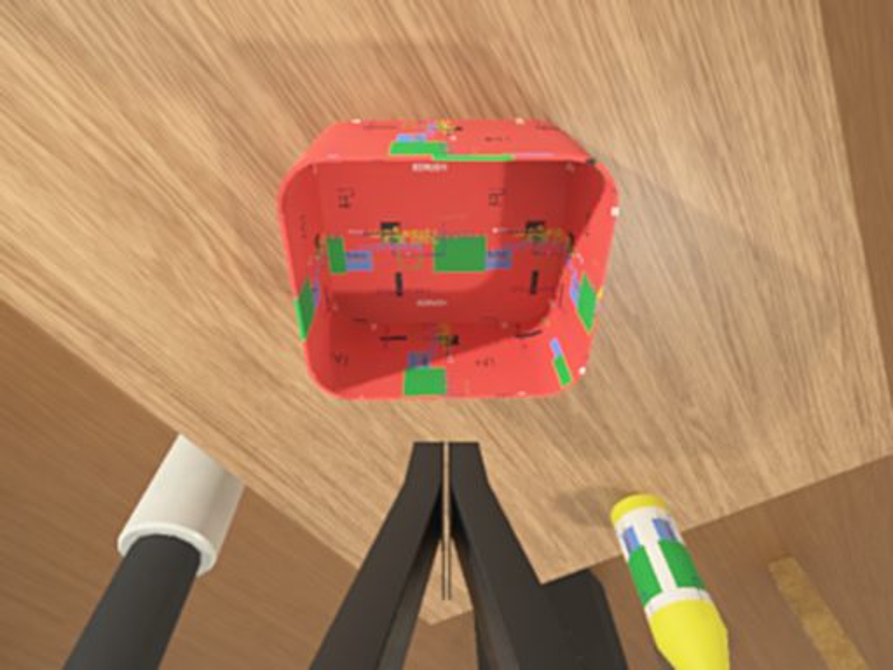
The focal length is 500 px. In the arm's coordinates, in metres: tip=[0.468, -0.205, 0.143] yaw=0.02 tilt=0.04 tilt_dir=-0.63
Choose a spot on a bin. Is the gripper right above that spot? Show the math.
Bin: at (447, 257)
Going straight down, the gripper lands at: (436, 232)
Gap right in the image ≈ 0.008 m
Gap up in the image ≈ -0.017 m
Image right, in the arm's axes = (cos(yaw), sin(yaw)) = (cos(0.02), sin(0.02)) = (1.000, 0.020)
Image up, in the arm's axes = (-sin(yaw), cos(yaw)) = (-0.020, 1.000)
Move = gap right * image right + gap up * image up = 0.008 * (1.000, 0.020) + (-0.017) * (-0.020, 1.000) = (0.008, -0.017) m
Goal = tip + move = (0.468, -0.205) + (0.008, -0.017) = (0.476, -0.222) m
Distance to move = sqrt(0.008^2 + (-0.017)^2) = 0.019 m
Lined up (within 0.02 m)? 0.019 < 0.02, so yes
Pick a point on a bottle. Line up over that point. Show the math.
Bottle: at (670, 587)
Going straight down, the gripper lands at: (436, 232)
Gap right in the image ≈ 0.189 m
Gap up in the image ≈ -0.276 m
Image right, in the arm's axes = (cos(yaw), sin(yaw)) = (cos(0.02), sin(0.02)) = (1.000, 0.020)
Image up, in the arm's axes = (-sin(yaw), cos(yaw)) = (-0.020, 1.000)
Move = gap right * image right + gap up * image up = 0.189 * (1.000, 0.020) + (-0.276) * (-0.020, 1.000) = (0.195, -0.272) m
Goal = tip + move = (0.468, -0.205) + (0.195, -0.272) = (0.663, -0.477) m
Distance to move = sqrt(0.195^2 + (-0.272)^2) = 0.335 m
Lined up already (within 0.02 m)? 0.335 >= 0.02, so no
